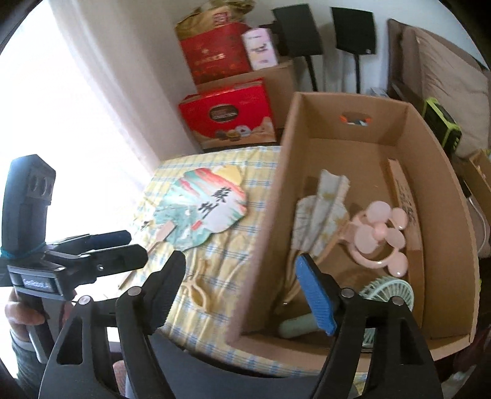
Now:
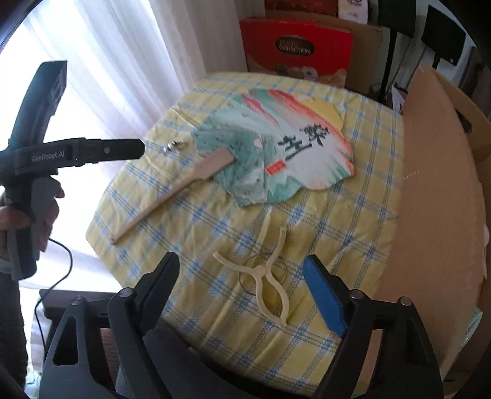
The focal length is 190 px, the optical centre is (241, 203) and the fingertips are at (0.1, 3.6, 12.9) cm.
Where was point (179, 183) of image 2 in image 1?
[150, 246]
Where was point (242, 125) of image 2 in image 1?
[179, 203]
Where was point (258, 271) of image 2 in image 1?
[189, 283]
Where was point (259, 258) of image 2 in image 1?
[191, 277]
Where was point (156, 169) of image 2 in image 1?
[138, 240]
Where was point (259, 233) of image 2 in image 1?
[191, 264]
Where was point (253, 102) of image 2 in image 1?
[186, 183]
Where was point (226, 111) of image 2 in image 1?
[170, 194]
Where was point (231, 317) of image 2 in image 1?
[182, 313]
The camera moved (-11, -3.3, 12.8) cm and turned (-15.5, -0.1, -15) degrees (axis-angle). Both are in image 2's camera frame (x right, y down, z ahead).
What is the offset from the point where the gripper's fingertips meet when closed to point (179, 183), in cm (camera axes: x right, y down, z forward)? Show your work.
In image 1: (150, 246)
Lens distortion: too large to triangulate
Estimated depth ≈ 20.9 cm
Right of the camera ≈ -7.1 cm
Down from the camera ≈ -2.3 cm
From the fingertips = (right, down, depth) - fingertips = (-7.1, -2.3, 20.9) - (0.1, 3.6, 12.9) = (-7.2, -5.9, 8.0) cm
If I closed now, would that point be between the fingertips? no
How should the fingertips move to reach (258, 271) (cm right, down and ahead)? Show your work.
In image 1: (189, 283)
Lens distortion: too large to triangulate
Estimated depth ≈ 15.7 cm
Right of the camera ≈ 1.5 cm
Down from the camera ≈ 5.9 cm
From the fingertips = (right, down, depth) - fingertips = (1.5, 5.9, 15.7) - (0.1, 3.6, 12.9) = (1.4, 2.3, 2.8) cm
If I closed now, would that point be between the fingertips? no
